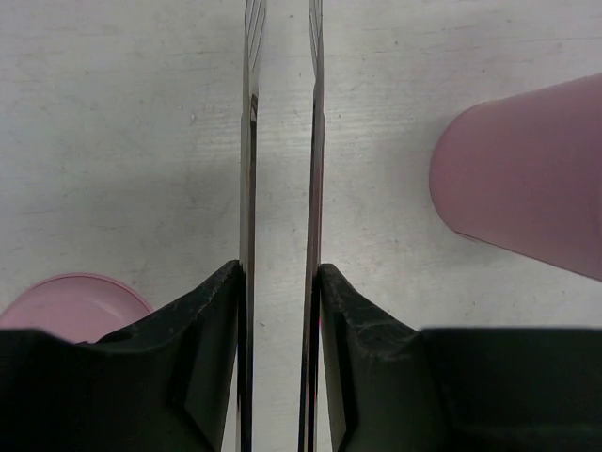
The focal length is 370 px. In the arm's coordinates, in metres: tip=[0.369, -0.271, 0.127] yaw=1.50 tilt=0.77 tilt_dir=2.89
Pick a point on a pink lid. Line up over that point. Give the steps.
Pink lid: at (78, 306)
Spot straight below the gripper: (260, 233)
Offset right in the image ≈ -0.116 m
Offset up in the image ≈ -0.040 m
Image right, in the arm's axes = (cos(yaw), sin(yaw)) = (cos(1.50), sin(1.50)) = (0.071, 0.997)
Image up, in the arm's axes = (-sin(yaw), cos(yaw)) = (-0.997, 0.071)
Move = offset right × image right + offset up × image up = -0.116 × (0.071, 0.997) + (-0.040) × (-0.997, 0.071) = (0.032, -0.118) m
Target = tip + move = (0.369, -0.271) + (0.032, -0.118) = (0.401, -0.389) m
Length of the move = √(0.032² + (-0.118)²) = 0.122 m
Lined up before moving (within 0.02 m)? 0.122 ≥ 0.02, so no
